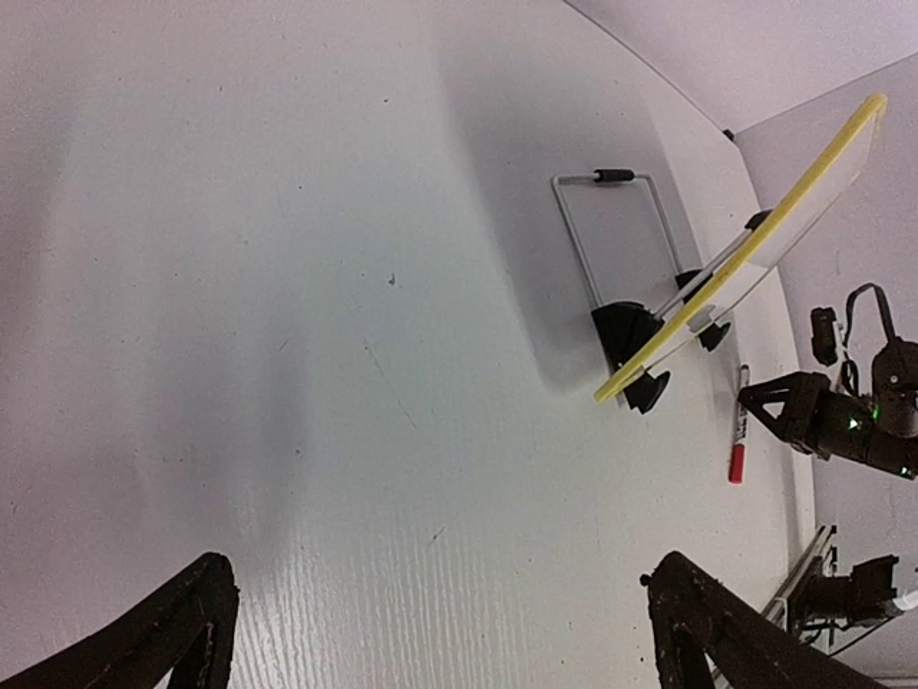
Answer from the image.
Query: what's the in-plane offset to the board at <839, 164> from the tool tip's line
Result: 16.2 centimetres to the right, 8.7 centimetres up
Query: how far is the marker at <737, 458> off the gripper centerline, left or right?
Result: 28.4 centimetres to the right
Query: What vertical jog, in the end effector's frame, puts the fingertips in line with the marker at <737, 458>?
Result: 19.8 centimetres down
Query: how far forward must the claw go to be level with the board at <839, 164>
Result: about 10.3 centimetres
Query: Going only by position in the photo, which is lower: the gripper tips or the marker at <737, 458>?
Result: the gripper tips
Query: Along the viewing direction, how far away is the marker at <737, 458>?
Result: about 41.1 centimetres
